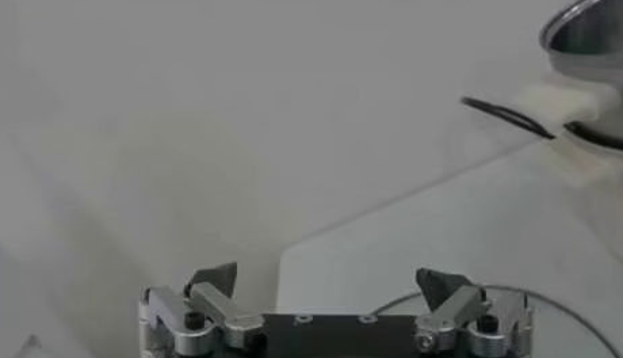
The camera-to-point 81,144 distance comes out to 66 centimeters.
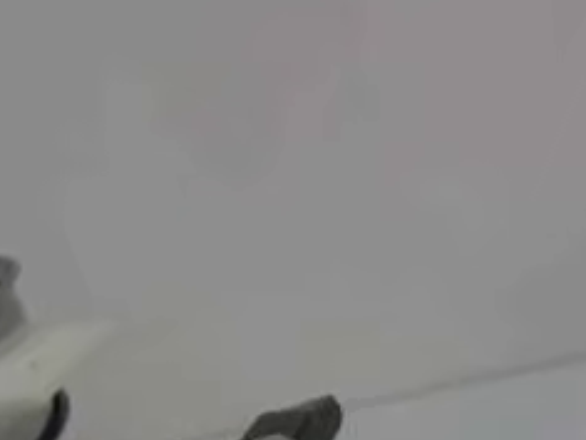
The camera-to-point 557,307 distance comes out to 67 centimeters.
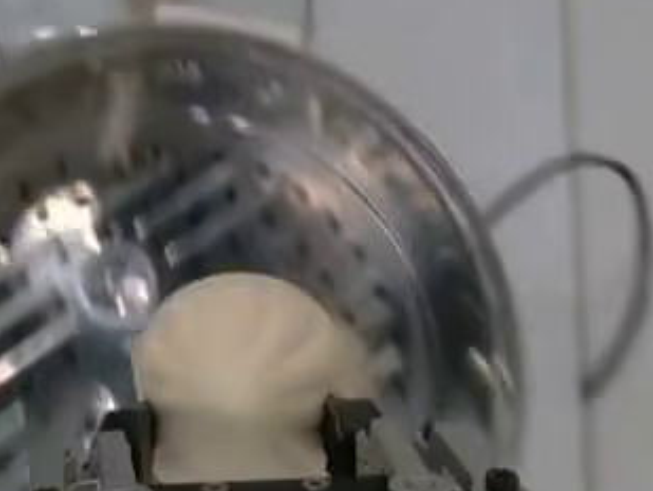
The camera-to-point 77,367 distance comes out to 34 centimeters.
